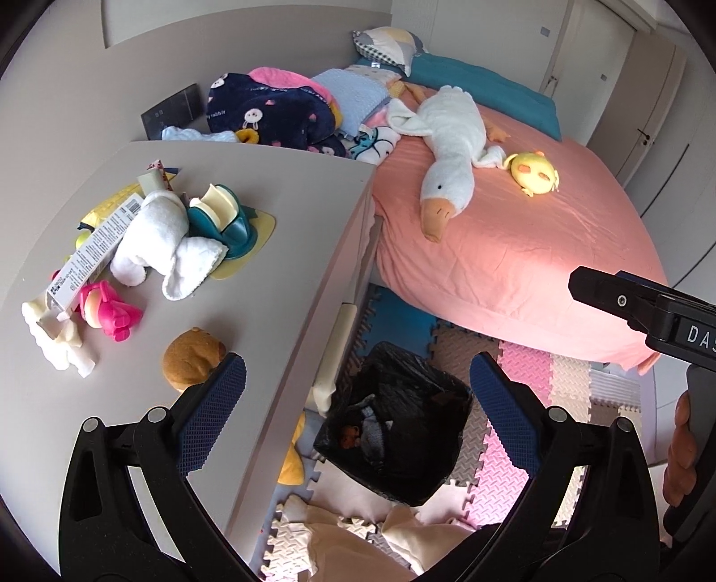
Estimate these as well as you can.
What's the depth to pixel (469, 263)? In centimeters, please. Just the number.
74.1
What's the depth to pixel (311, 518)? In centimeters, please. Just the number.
59.1
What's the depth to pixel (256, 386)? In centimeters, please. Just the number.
16.5
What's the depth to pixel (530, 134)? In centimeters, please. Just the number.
121.1
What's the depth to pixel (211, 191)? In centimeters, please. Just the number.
19.7
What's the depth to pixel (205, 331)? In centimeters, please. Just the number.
16.4
